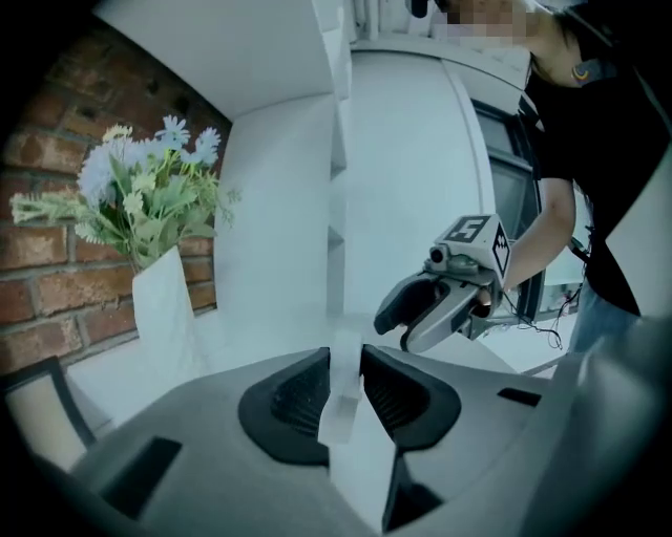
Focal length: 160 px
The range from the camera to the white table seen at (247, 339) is 26.5 cm.
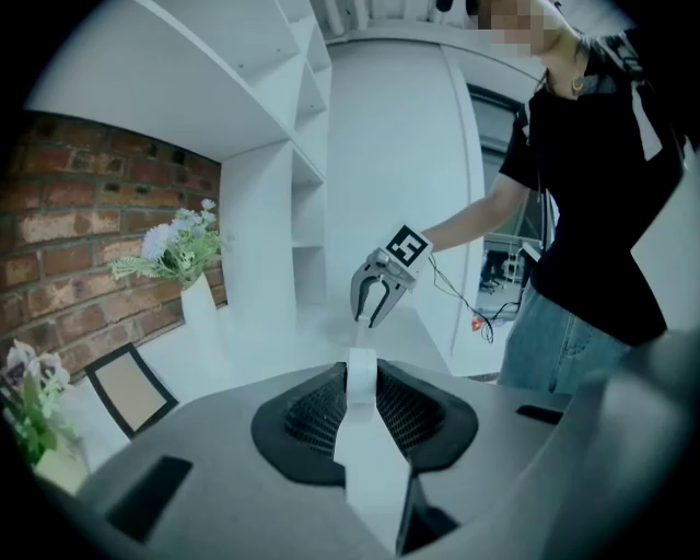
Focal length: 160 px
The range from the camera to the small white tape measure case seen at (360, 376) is 9.8 cm.
